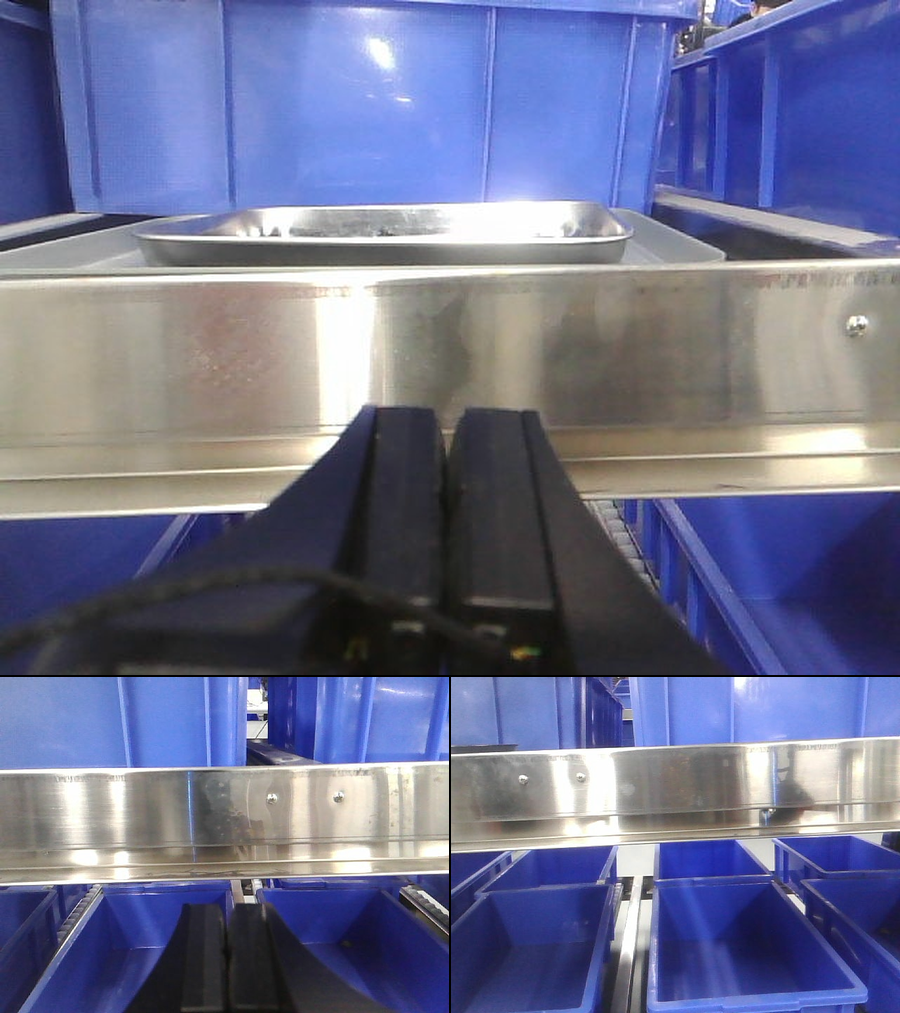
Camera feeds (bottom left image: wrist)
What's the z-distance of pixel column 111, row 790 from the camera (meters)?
0.271 meters.
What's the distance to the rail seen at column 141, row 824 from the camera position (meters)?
0.281 meters.
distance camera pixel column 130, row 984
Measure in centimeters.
85.8 centimeters.
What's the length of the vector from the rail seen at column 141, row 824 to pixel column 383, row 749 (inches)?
9.0 inches.
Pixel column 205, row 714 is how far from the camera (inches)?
10.9 inches.
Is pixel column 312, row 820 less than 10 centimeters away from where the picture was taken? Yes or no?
No.
